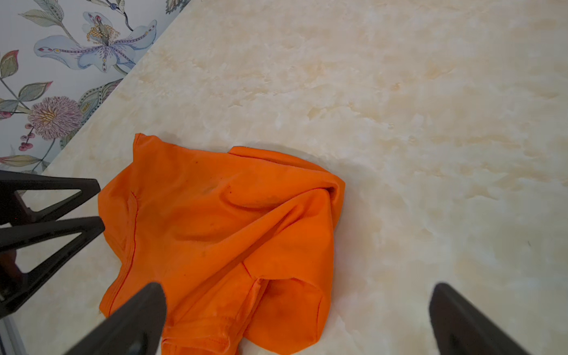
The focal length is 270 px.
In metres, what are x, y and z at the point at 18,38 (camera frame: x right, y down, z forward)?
(-0.466, -0.229, 0.482)

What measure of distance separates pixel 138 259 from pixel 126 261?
0.058 ft

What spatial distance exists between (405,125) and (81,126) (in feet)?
2.176

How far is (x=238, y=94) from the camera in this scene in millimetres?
465

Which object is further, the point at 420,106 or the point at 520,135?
the point at 420,106

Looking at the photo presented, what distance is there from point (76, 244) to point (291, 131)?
262 millimetres

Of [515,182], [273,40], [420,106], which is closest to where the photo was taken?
[515,182]

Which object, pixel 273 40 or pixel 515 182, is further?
pixel 273 40

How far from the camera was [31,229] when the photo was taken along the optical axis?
0.214m

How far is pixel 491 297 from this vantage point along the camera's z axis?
0.238 metres

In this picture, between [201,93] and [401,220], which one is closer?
[401,220]

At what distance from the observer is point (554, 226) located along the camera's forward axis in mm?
238

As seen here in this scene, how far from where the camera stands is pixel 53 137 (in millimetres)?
586

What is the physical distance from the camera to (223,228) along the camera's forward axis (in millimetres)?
329

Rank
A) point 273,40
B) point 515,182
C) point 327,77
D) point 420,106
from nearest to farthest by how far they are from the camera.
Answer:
point 515,182, point 420,106, point 327,77, point 273,40

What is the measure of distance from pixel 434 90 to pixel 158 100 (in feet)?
1.602

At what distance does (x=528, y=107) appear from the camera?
28.3 cm

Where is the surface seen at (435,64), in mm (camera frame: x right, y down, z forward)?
(207, -144, 346)

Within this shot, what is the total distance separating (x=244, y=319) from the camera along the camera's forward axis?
0.264m

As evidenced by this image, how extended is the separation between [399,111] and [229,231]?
25.3cm

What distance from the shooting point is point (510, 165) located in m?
0.269

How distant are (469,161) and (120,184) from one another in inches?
18.85

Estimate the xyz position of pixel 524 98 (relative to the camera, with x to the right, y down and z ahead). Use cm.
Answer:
(27.3, -8.4, 28.7)
